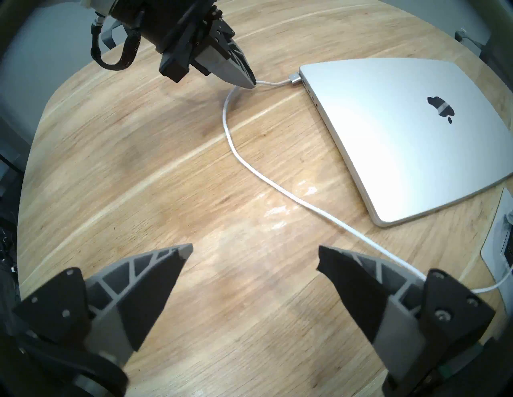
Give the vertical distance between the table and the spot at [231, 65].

It's 54 mm up.

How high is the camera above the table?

It's 165 mm up.

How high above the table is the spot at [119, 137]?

It's 0 mm up.

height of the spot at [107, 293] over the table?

It's 103 mm up.

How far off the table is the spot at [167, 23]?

Its height is 109 mm.

